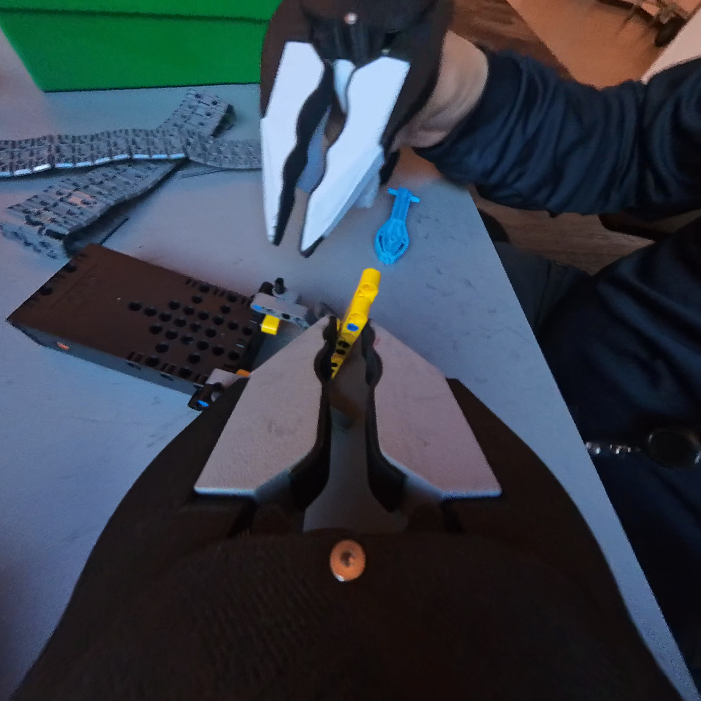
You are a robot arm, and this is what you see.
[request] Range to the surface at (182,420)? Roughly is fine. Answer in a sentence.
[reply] I'd estimate 6 in.
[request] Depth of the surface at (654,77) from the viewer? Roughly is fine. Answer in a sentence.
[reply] The depth is 11 in.
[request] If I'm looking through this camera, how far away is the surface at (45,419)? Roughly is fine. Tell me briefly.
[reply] Approximately 6 in.
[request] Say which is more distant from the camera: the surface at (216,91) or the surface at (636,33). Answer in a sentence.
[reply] The more distant is the surface at (636,33).
